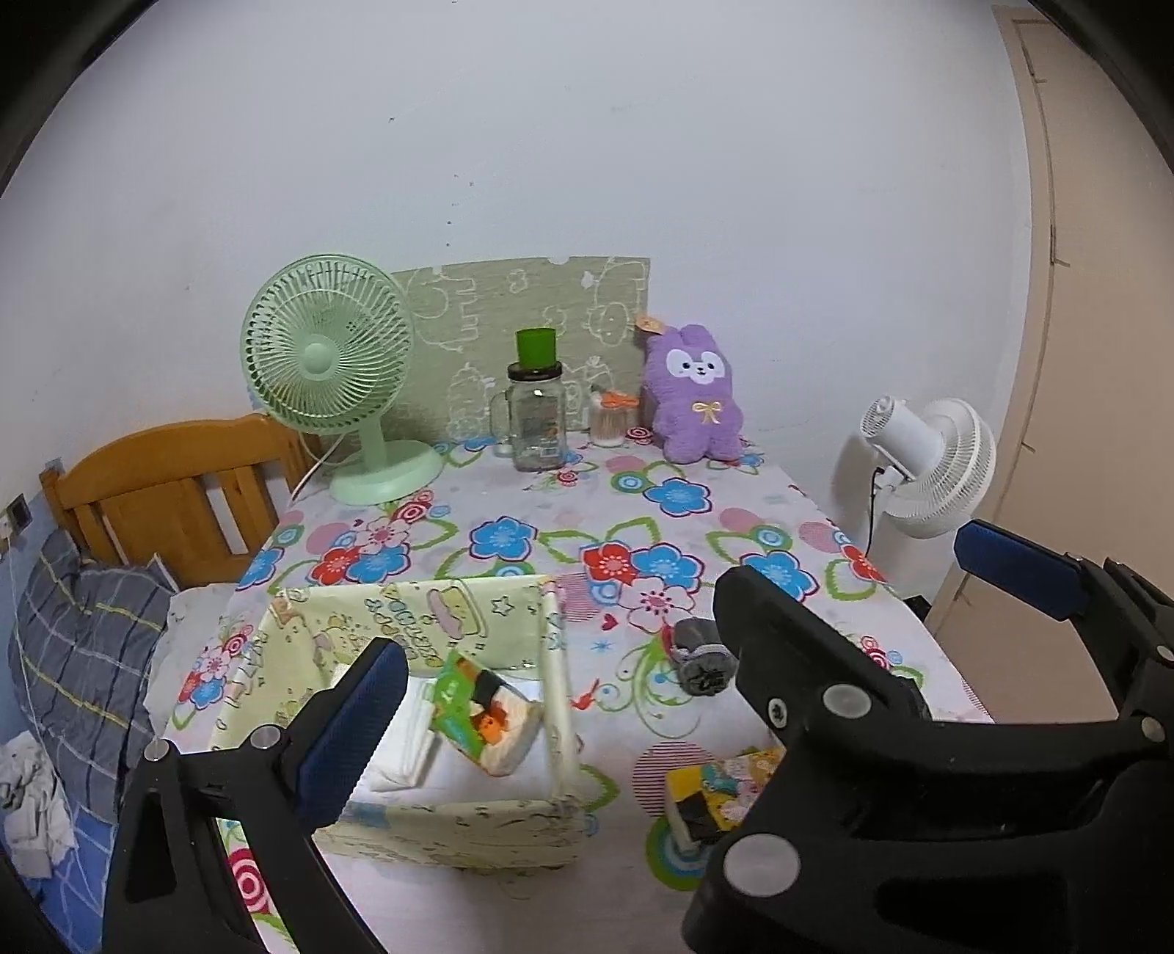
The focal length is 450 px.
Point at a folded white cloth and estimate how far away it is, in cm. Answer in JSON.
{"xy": [408, 731], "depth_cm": 23.4}
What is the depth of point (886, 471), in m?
0.70
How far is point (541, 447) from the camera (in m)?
0.59
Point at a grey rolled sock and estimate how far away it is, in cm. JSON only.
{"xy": [705, 665], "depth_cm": 29.5}
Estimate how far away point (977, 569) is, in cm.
11.2
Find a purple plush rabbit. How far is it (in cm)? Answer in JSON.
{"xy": [698, 396], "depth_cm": 61.1}
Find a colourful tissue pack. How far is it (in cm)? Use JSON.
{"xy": [489, 716], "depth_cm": 24.9}
